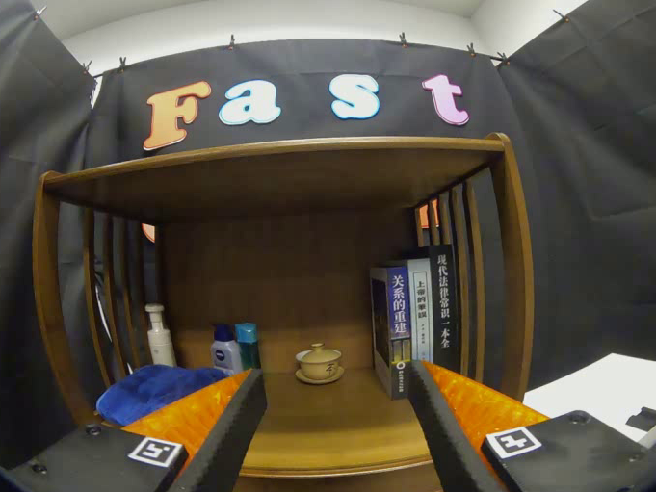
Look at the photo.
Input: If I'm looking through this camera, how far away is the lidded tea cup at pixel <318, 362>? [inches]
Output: 21.9
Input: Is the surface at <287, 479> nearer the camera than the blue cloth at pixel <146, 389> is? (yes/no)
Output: yes
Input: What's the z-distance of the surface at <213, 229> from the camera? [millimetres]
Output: 673
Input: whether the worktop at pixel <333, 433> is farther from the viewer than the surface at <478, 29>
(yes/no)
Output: no
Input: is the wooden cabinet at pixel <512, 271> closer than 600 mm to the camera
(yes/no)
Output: yes
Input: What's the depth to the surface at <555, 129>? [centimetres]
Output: 103.9
